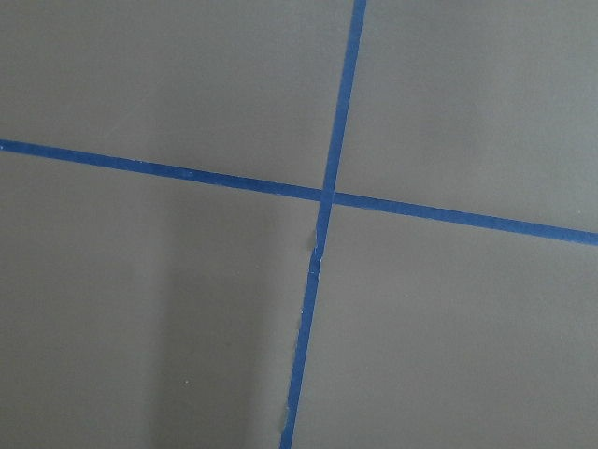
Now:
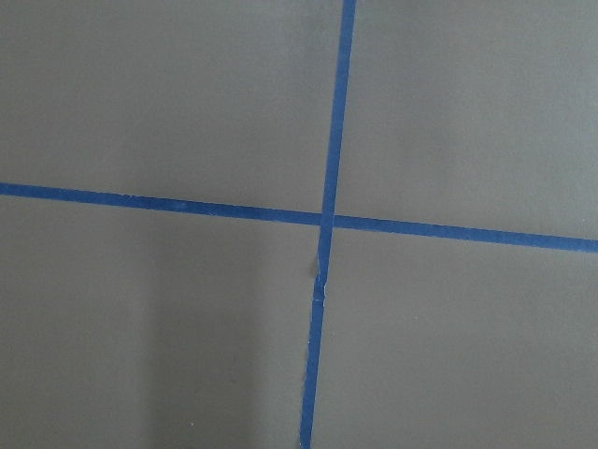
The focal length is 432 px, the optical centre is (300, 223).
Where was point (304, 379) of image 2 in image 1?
[295, 347]
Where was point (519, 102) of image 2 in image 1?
[524, 91]
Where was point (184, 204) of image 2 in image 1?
[191, 172]
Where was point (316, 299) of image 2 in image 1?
[311, 272]
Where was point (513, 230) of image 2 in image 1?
[508, 217]
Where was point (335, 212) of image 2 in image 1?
[336, 189]
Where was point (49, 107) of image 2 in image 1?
[68, 71]
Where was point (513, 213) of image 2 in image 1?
[510, 201]
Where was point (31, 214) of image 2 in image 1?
[46, 173]
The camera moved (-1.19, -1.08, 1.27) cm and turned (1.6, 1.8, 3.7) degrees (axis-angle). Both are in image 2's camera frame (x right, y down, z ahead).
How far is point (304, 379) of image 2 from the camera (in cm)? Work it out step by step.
Same point in image 1: (295, 347)
Lens distortion: small
Without the rotation = (295, 347) rotated by (-1.6, -1.8, -3.7) degrees = (290, 361)
Parallax in y = 361 - 379 = -18 px
Pixels from centre = 361 - 223 = 138 px
Depth = (focal length * move down - pixels from centre * move ahead) / parallax = (432 * (-1.08) - 138 * 1.27) / (-18) = (-466.56 - 175.26) / (-18) = -641.82 / (-18) = 35.7 cm
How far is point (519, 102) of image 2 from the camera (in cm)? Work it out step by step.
Same point in image 1: (524, 91)
Lens distortion: small
Without the rotation = (524, 91) rotated by (-1.6, -1.8, -3.7) degrees = (497, 93)
Parallax in x = 497 - 519 = -22 px
Pixels from centre = 497 - 300 = 197 px
Depth = (focal length * move right - pixels from centre * move ahead) / parallax = (432 * (-1.19) - 197 * 1.27) / (-22) = (-514.08 - 250.19) / (-22) = -764.27 / (-22) = 34.7 cm
